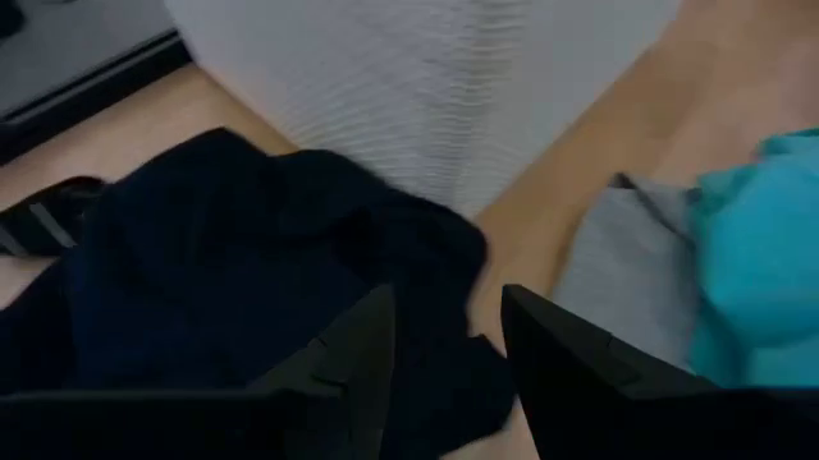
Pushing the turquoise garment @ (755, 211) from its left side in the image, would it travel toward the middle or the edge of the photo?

The edge

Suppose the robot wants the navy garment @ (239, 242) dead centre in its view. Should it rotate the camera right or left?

Left

